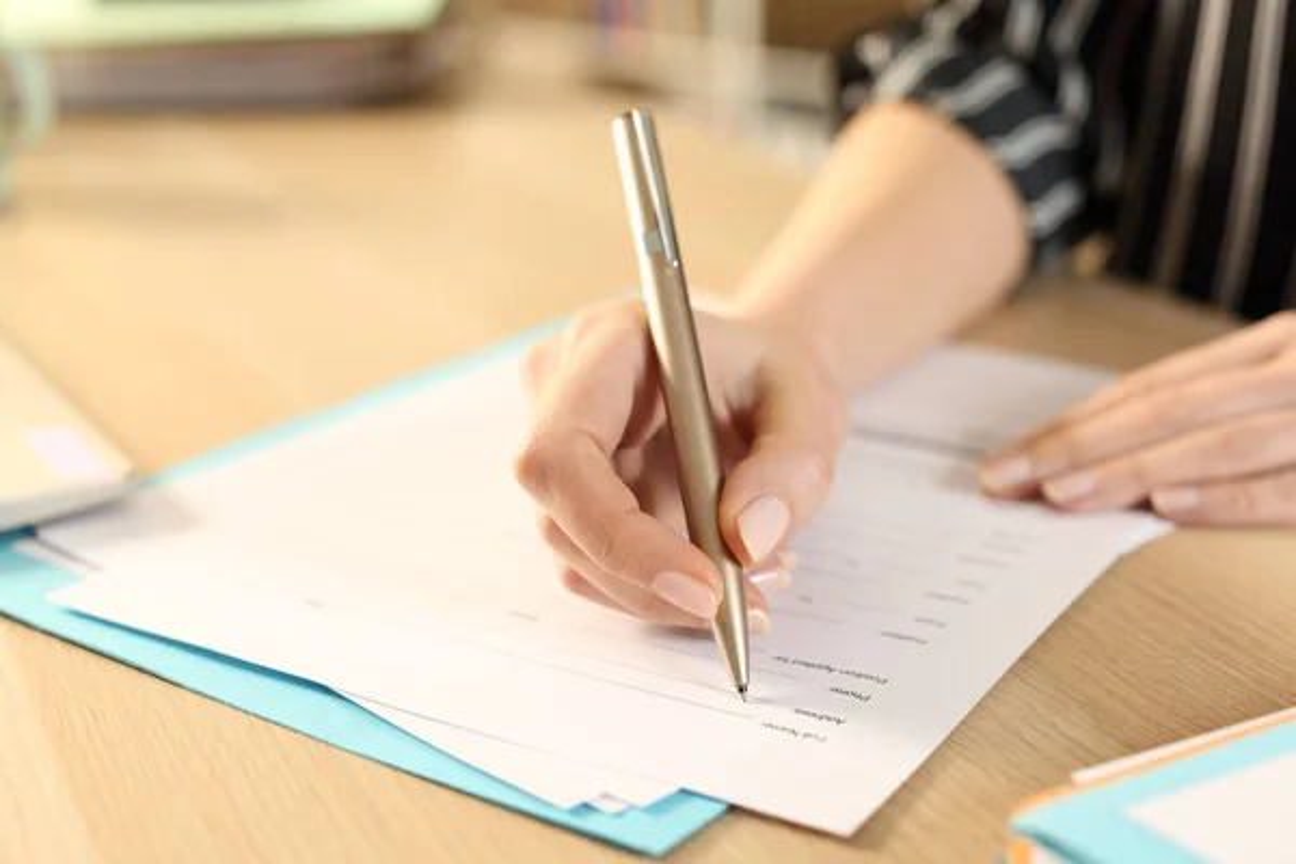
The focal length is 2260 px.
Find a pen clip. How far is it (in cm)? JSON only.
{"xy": [655, 184], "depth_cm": 51.3}
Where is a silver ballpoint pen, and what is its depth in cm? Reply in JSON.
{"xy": [681, 379], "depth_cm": 50.4}
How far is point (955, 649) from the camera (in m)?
0.494
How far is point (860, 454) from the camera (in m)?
0.587
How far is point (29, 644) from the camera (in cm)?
50.7
